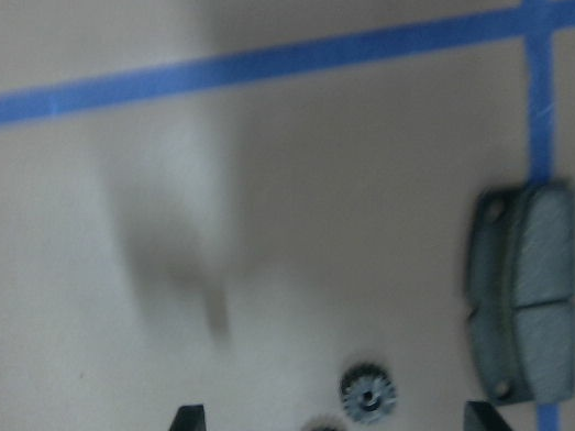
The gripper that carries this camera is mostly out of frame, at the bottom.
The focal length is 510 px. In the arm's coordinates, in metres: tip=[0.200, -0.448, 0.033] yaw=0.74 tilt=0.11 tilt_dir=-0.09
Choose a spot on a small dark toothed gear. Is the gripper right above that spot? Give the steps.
Small dark toothed gear: pixel (367, 388)
Where the gripper would land: (316, 359)
Gap right in the picture ≈ 0.020 m
Gap up in the picture ≈ -0.010 m
Picture right, in the arm's axes = (cos(yaw), sin(yaw)) = (cos(0.74), sin(0.74)) = (0.738, 0.674)
Picture up, in the arm's axes = (-sin(yaw), cos(yaw)) = (-0.674, 0.738)
Move = gap right × picture right + gap up × picture up = 0.020 × (0.738, 0.674) + (-0.010) × (-0.674, 0.738) = (0.022, 0.006) m
New position = tip + move = (0.200, -0.448) + (0.022, 0.006) = (0.222, -0.442) m
Length of the move = √(0.022² + 0.006²) = 0.023 m
Lined up (within 0.02 m)? 0.023 ≥ 0.02, so no
